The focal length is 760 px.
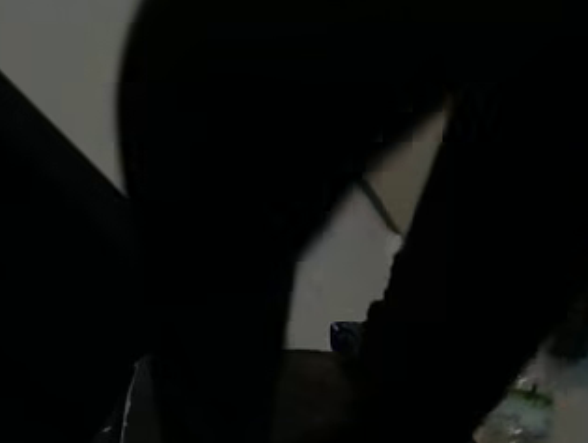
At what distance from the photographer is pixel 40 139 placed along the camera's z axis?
0.402 m

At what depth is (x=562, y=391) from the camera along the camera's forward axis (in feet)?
2.596

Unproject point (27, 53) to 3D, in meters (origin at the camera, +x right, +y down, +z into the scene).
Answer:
(-0.152, -0.096, 0.416)

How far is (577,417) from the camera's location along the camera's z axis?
77.1 cm

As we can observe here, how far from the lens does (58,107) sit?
0.428m

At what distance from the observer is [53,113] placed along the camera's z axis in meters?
0.423

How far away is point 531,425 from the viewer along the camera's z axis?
773mm

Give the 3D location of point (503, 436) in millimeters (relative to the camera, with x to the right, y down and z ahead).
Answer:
(205, 214, 775)

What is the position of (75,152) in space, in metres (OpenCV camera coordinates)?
(-0.126, -0.040, 0.424)

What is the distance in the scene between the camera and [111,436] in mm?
84

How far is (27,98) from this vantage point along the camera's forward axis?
40.0 centimetres

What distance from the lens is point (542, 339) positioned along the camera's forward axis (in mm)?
56

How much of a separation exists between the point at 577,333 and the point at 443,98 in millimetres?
824
